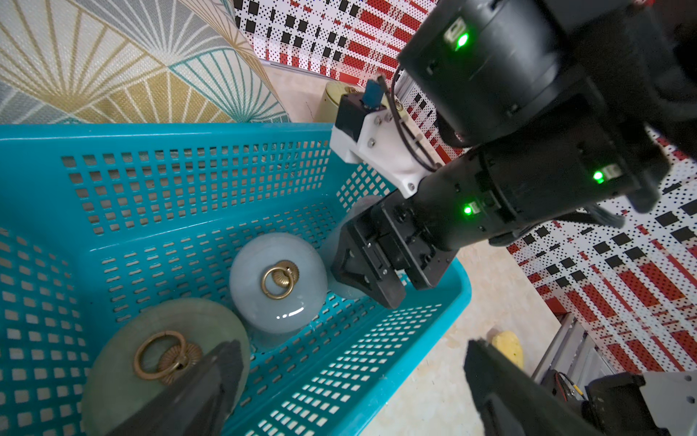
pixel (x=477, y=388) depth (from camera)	8.9 cm
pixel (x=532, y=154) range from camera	12.1 cm
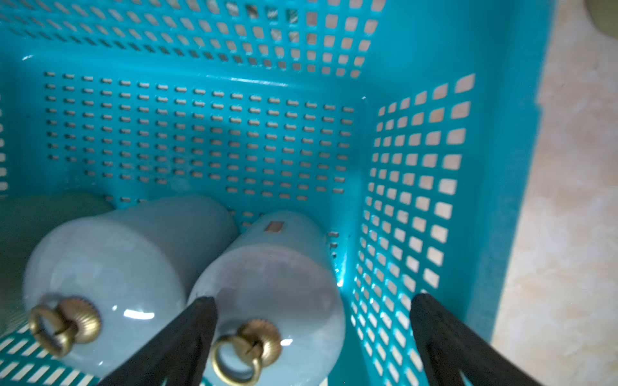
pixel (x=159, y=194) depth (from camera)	18.8 cm
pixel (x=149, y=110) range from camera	18.1 cm
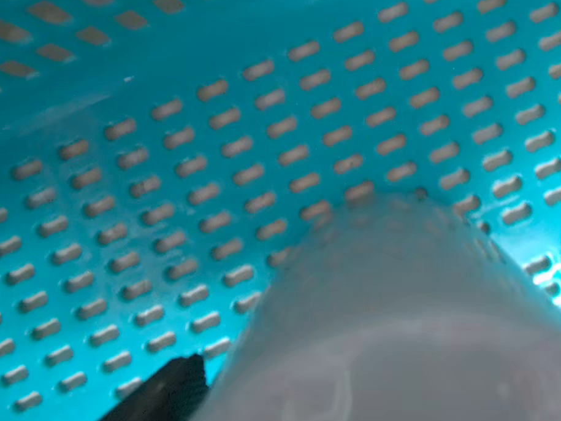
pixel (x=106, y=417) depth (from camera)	9.1 cm
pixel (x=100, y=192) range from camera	14.9 cm
